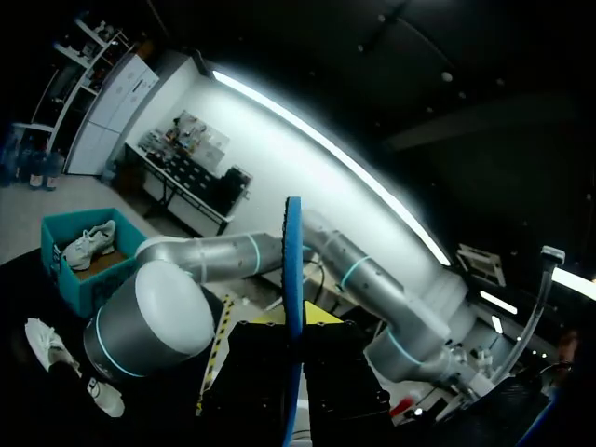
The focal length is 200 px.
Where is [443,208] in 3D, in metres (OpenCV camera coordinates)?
(3.096, -0.431, 3.340)

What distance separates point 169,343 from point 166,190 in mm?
3528

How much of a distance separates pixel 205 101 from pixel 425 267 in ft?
19.020

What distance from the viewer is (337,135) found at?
287.0 centimetres

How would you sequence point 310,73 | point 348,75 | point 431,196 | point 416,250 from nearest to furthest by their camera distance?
point 348,75 → point 310,73 → point 431,196 → point 416,250

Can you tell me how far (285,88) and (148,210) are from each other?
3043mm

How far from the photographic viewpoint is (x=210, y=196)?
253.5cm

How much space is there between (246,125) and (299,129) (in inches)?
35.48

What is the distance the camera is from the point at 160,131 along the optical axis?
8.505 ft

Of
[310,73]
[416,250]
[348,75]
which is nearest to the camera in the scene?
[348,75]

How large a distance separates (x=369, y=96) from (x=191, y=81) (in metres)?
3.207

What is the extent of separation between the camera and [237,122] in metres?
2.859

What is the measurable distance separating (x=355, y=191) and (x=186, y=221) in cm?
296.9

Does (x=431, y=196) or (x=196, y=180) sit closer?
(x=196, y=180)

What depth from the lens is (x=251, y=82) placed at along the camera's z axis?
2.495 metres

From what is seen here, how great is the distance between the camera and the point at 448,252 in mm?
3470

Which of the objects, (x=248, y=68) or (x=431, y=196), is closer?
(x=248, y=68)

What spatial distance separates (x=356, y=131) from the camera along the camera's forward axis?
2890 mm

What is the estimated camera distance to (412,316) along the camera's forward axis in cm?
30.1

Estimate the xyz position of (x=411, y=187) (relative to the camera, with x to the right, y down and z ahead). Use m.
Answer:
(2.119, -0.765, 3.205)

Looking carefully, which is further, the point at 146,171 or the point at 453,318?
the point at 453,318

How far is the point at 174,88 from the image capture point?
230.0cm

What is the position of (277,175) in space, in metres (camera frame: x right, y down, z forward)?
(-0.323, -0.846, 3.064)
